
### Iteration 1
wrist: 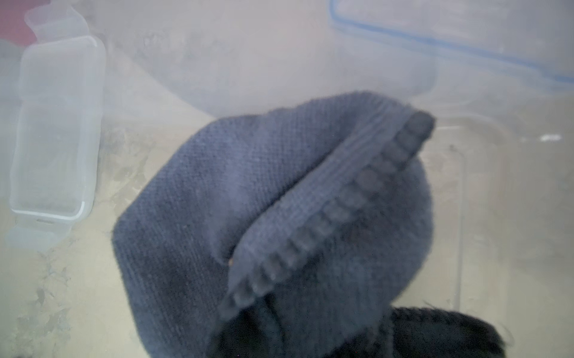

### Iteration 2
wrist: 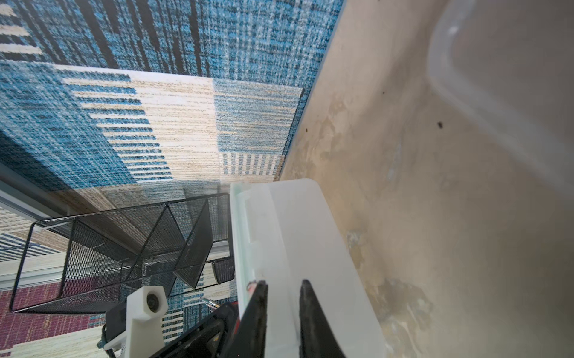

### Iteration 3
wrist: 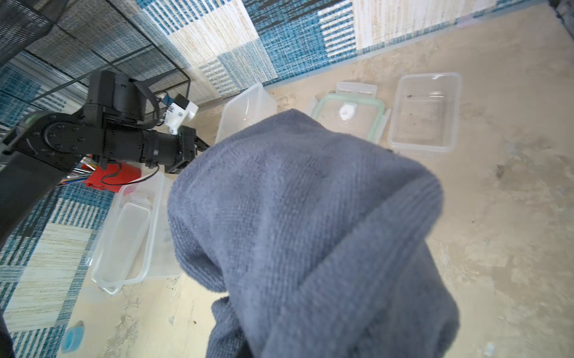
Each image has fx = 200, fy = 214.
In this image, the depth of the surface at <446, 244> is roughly 0.294 meters.
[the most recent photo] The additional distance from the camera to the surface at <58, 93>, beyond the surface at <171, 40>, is 0.131 meters.
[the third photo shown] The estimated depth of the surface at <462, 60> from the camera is 0.380 meters.
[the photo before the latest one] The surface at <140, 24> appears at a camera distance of 0.181 meters.
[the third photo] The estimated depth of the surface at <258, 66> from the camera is 0.557 meters.
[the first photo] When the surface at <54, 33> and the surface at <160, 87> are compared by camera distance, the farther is the surface at <54, 33>.
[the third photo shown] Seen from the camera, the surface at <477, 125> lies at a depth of 0.332 meters.
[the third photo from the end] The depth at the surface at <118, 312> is 0.231 meters.
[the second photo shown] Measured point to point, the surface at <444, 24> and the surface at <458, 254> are 0.096 meters apart.
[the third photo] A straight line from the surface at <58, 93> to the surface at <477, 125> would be 1.094 meters long.
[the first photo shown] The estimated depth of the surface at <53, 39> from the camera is 0.302 meters.
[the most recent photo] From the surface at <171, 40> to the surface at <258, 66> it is 0.222 meters.
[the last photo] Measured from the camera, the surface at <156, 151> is 0.360 meters away.
